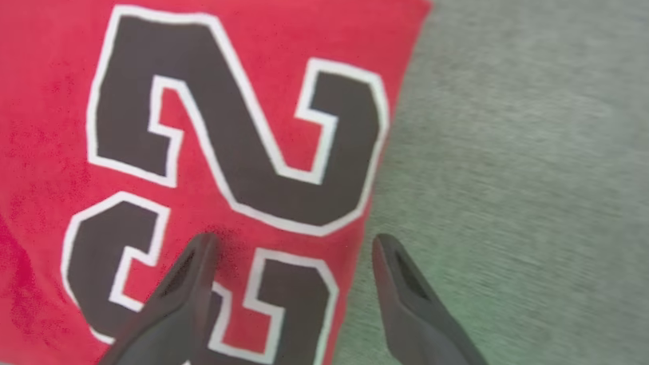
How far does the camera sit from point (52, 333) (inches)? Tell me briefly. Maybe 5 in.
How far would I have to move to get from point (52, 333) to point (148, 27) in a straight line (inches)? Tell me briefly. Roughly 4 in in a straight line.
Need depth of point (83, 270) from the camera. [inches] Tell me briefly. The depth is 4 in.
